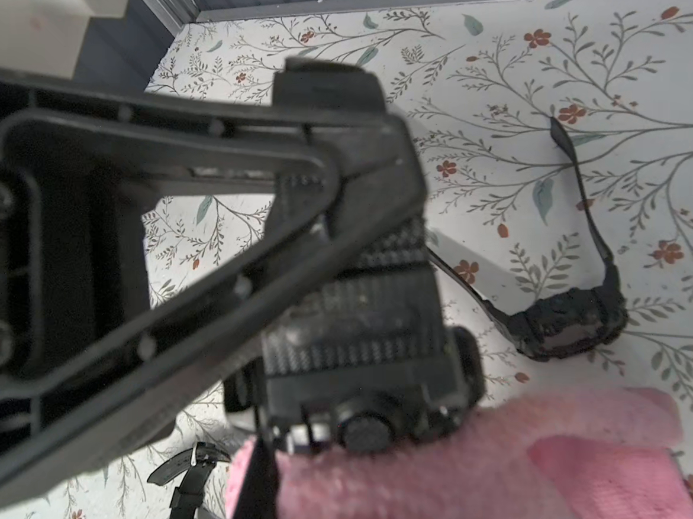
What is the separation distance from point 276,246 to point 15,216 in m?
0.043

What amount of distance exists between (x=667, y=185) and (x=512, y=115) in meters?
0.105

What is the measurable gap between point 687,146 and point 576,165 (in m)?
0.063

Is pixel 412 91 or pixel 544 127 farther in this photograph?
pixel 412 91

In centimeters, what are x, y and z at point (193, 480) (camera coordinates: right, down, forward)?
(-11.3, 14.9, 29.1)

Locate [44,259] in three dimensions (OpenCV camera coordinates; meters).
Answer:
(-0.048, 0.000, 0.057)

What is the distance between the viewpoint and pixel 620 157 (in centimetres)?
28.7

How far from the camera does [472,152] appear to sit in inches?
12.81

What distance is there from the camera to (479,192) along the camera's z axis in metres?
0.312

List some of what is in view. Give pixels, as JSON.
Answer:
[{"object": "fluffy pink cloth", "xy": [449, 495]}, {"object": "black rubber wristwatch", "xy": [362, 339]}]

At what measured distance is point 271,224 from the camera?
0.068m

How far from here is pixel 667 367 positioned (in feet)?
0.801

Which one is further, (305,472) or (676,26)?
(676,26)

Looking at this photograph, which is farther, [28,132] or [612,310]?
[612,310]

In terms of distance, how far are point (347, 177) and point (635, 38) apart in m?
0.351

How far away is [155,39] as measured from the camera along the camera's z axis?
0.568 meters

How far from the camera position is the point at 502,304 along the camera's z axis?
0.281m

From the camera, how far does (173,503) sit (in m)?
0.282
